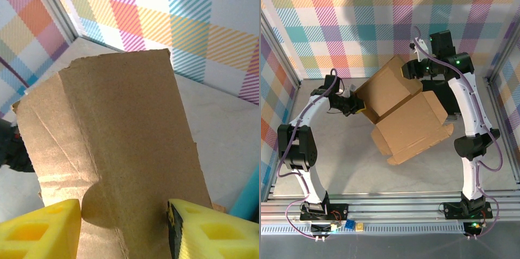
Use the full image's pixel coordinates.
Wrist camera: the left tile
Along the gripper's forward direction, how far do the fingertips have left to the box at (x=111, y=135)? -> 0.9 centimeters.
